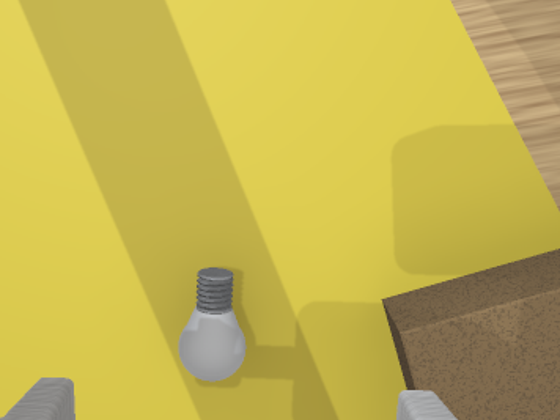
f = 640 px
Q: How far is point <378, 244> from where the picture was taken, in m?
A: 0.25 m.
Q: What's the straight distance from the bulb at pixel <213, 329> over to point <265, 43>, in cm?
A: 10 cm.
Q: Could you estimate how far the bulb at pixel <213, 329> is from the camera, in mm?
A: 232 mm.
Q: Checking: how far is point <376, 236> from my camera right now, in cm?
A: 25 cm.
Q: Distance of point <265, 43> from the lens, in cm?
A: 23 cm.
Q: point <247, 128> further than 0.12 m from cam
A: Yes.
